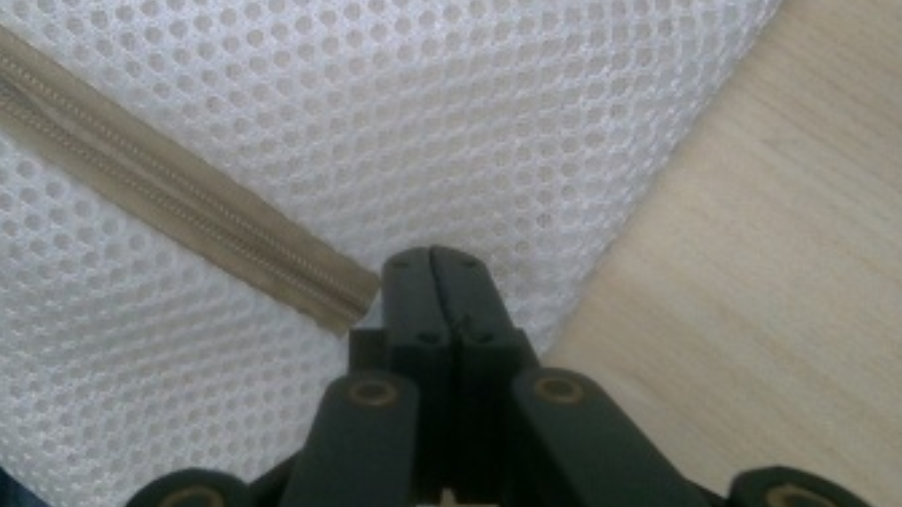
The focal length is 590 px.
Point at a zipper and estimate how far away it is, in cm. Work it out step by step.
Position in the image: (89, 135)
Endpoints: (59, 164), (104, 97)
Size in pixels = sqrt((104 - 59)**2 + (164 - 97)**2) = 81 px
Actual size ~ 1.5 cm
Depth = focal length * actual size / size in pixels = 590 * 1.5 / 81 = 10.9 cm
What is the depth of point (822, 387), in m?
0.10
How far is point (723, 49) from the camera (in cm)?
10.4
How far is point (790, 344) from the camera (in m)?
0.10
